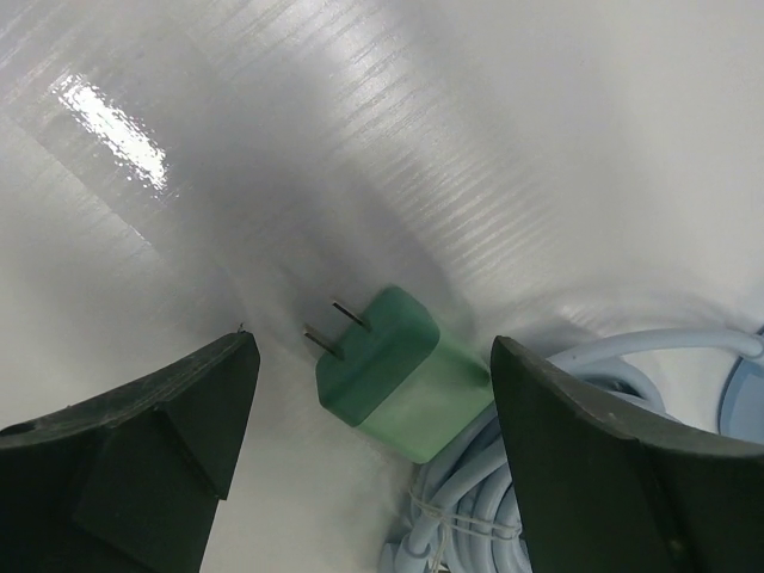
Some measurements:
(1) Suppose another picture is butted against this photo's right edge. Is the round blue socket hub nearer that shared border than the opposite edge?
(a) no
(b) yes
Solution: b
(2) Would someone who claims the round blue socket hub lies right of the image centre be mistaken?
(a) no
(b) yes
Solution: a
